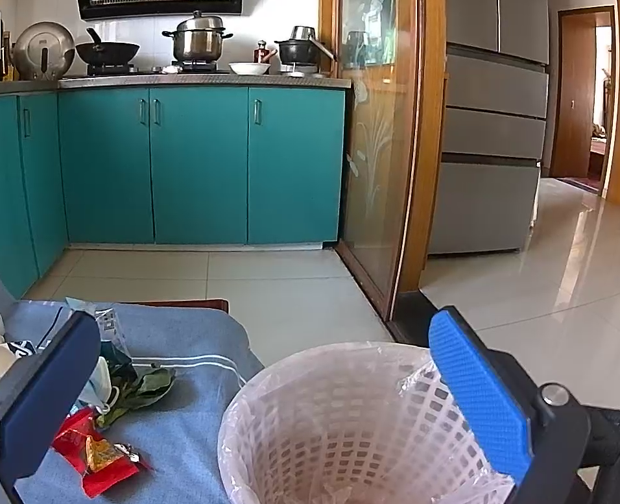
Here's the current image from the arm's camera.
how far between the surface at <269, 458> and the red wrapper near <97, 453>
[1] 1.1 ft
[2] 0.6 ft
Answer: [2] 0.6 ft
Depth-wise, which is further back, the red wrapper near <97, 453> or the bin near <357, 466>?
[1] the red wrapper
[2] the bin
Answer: [2] the bin
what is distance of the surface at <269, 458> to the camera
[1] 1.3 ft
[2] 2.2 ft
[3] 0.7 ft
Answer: [1] 1.3 ft
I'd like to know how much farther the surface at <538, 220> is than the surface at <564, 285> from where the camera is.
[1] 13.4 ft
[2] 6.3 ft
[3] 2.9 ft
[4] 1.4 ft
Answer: [3] 2.9 ft
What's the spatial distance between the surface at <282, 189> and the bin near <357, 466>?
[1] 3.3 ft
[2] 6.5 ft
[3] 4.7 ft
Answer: [3] 4.7 ft
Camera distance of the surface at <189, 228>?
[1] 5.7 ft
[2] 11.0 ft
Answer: [1] 5.7 ft
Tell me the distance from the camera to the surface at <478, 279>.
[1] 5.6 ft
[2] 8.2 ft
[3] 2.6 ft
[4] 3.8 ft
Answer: [1] 5.6 ft
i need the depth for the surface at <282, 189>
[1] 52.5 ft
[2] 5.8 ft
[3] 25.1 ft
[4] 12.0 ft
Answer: [2] 5.8 ft
